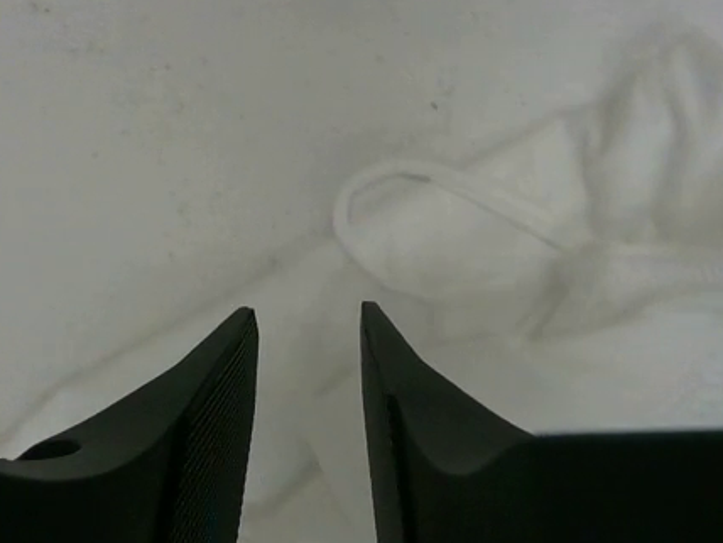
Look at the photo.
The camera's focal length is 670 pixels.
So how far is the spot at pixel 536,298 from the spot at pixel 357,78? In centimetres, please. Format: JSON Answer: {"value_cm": 9.4}
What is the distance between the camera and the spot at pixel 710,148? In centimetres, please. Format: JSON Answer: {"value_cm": 20.2}
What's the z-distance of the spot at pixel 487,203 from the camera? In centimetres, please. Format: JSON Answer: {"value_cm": 21.7}
